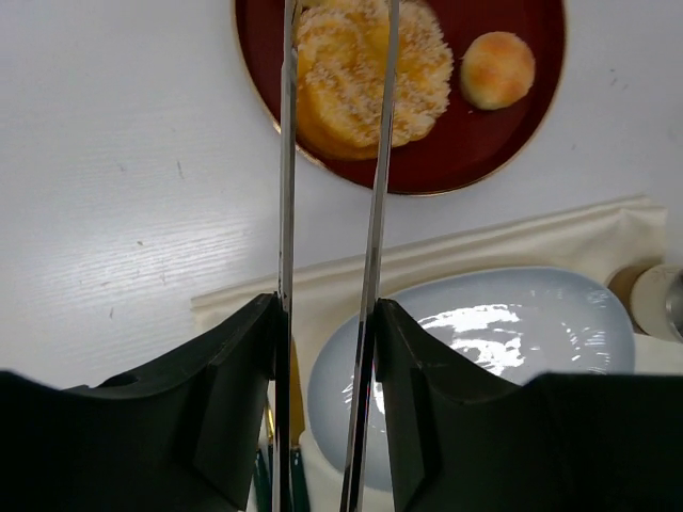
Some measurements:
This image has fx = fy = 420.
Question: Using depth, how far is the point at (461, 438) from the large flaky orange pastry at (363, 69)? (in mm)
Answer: Best guess: 321 mm.

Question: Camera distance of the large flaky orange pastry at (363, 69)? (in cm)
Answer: About 32.3 cm.

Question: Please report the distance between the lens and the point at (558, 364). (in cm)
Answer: Roughly 41.1 cm from the viewpoint.

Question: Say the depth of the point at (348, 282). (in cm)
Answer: I'd estimate 37.1 cm.

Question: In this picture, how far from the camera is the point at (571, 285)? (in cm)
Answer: The camera is 39.4 cm from the point at (571, 285).

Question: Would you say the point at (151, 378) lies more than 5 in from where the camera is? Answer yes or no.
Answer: No.

